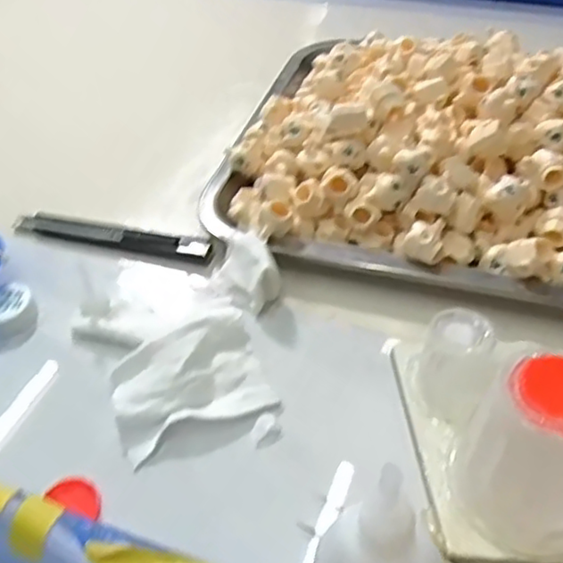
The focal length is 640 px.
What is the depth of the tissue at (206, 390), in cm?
30.6
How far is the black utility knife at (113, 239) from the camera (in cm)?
39.6
